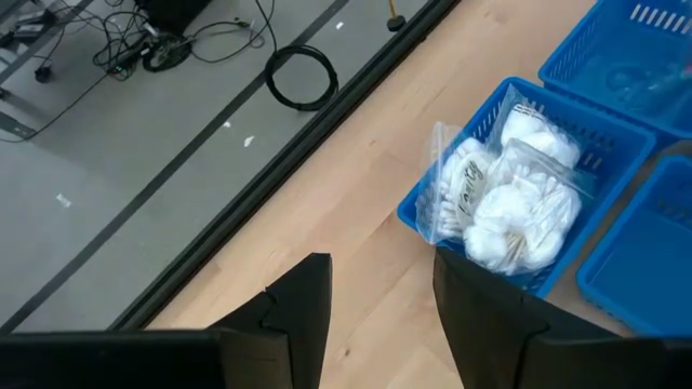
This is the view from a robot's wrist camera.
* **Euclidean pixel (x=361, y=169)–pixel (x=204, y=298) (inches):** 7.9
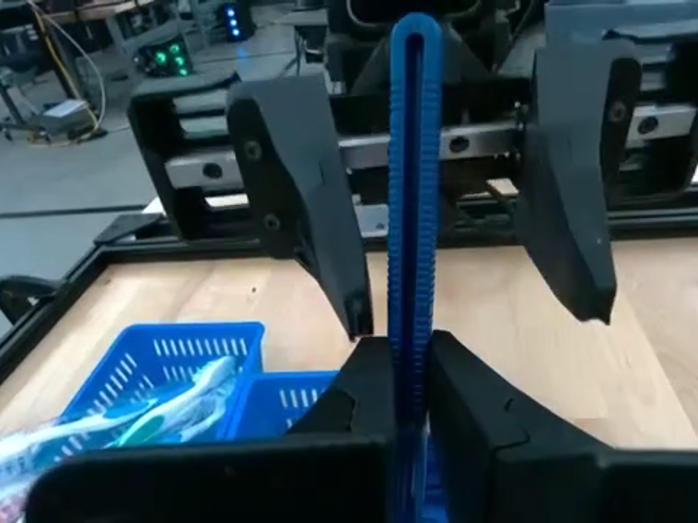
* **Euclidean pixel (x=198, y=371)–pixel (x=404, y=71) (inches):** 11.6
